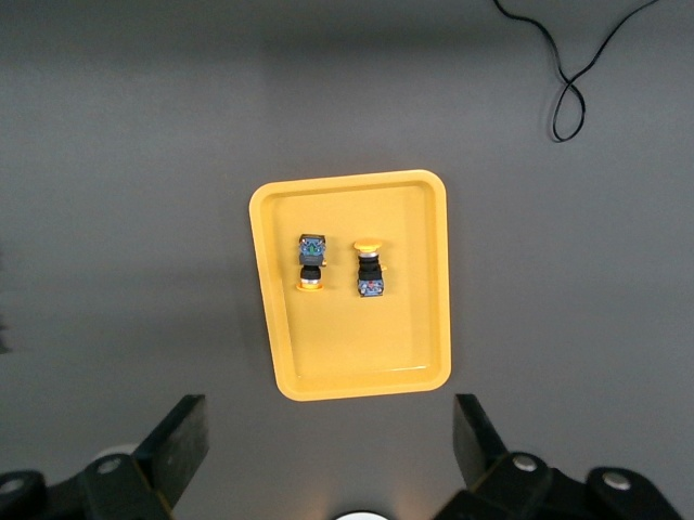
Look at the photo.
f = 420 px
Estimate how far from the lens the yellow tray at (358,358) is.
It's roughly 66.1 cm from the lens.
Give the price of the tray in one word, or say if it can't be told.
Unknown
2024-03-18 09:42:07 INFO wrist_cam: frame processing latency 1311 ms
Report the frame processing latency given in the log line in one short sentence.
The frame processing latency was 1311 ms.
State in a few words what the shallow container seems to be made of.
Smooth molded plastic.
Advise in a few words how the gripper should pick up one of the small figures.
Grip gently around its middle.
